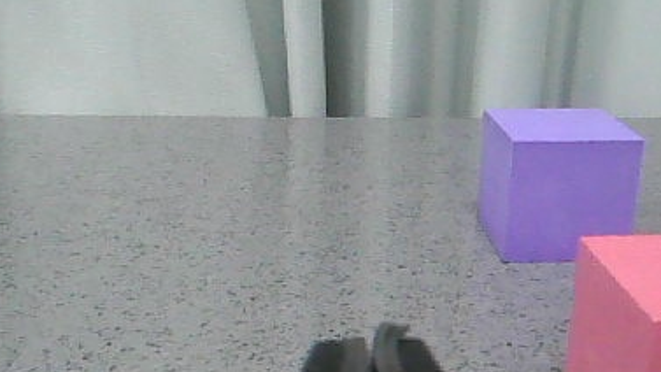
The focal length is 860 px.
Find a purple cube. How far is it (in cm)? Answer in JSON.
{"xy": [561, 169], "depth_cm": 39.0}
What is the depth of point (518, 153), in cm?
38.7
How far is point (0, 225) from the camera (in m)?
0.44
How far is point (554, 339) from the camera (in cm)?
33.7
